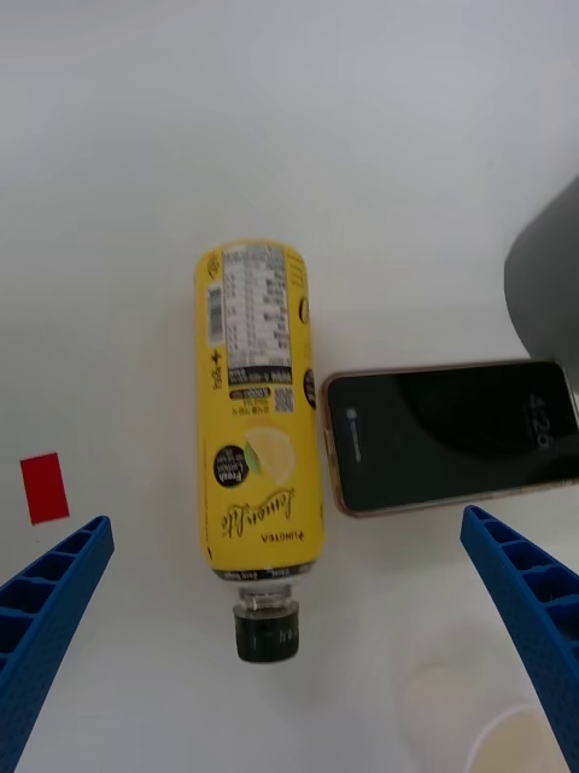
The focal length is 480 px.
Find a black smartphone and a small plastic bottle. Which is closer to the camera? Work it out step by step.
Black smartphone: at (451, 434), depth ≈ 27.0 cm
Small plastic bottle: at (256, 435), depth ≈ 22.0 cm
Depths: 22.0 < 27.0
Answer: small plastic bottle
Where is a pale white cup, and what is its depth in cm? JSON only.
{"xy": [481, 725], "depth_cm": 19.7}
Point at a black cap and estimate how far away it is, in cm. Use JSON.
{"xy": [265, 628], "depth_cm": 21.6}
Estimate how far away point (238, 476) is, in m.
0.22
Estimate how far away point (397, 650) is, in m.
0.27
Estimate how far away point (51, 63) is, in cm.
31.3
